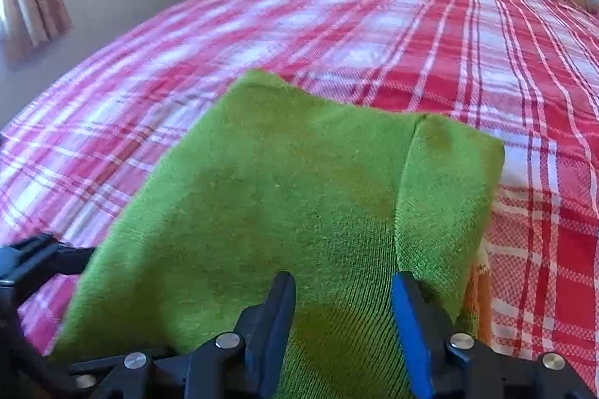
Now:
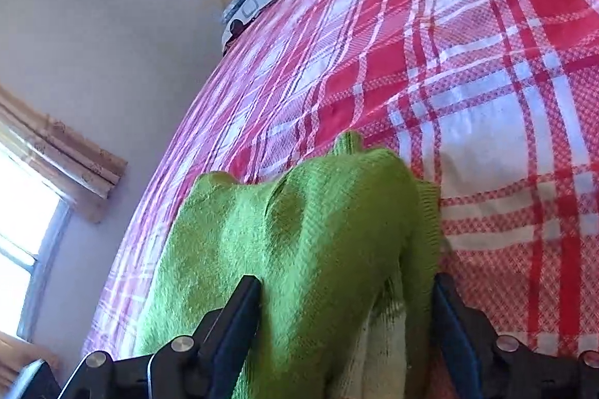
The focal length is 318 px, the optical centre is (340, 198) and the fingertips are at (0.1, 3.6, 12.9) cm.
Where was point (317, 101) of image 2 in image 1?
[377, 79]
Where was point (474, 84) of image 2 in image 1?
[503, 133]
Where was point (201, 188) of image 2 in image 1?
[269, 79]
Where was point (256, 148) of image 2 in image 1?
[301, 80]
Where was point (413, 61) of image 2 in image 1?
[462, 98]
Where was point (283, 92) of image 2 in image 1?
[325, 53]
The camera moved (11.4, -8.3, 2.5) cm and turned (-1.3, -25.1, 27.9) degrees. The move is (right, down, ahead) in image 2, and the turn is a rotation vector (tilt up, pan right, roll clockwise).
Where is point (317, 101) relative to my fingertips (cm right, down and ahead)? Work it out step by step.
Match in image 1: (377, 79)
Lens distortion: small
Without the rotation = (377, 79) rotated by (1.3, 25.1, -27.9) degrees = (455, 17)
Parallax in x = 455 - 317 = 138 px
Pixels from centre = 455 - 340 = 115 px
Depth = (focal length × move right - pixels from centre × move ahead) / parallax = (318 × 11.4 - 115 × 2.5) / 138 = (3625.2 - 287.5) / 138 = 3337.7 / 138 = 24.2 cm
Right of the camera ≈ -1.8 cm
Down from the camera ≈ -7.7 cm
From the fingertips = (right, down, depth) - fingertips = (-1.8, -7.7, 24.2) - (0.1, 3.6, 12.9) = (-1.9, -11.3, 11.3) cm
Between the fingers? no
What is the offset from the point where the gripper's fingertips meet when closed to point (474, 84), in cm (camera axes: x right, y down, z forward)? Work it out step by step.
Match in image 1: (503, 133)
Lens distortion: too large to triangulate
Estimated depth ≈ 13.6 cm
Right of the camera ≈ 6.4 cm
Down from the camera ≈ -5.5 cm
From the fingertips = (right, down, depth) - fingertips = (6.4, -5.5, 13.6) - (0.1, 3.6, 12.9) = (6.3, -9.1, 0.7) cm
Between the fingers? no
